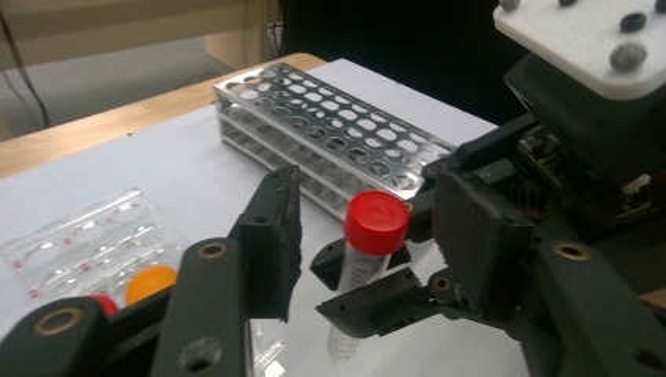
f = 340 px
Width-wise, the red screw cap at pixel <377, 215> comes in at 0.020 meters.
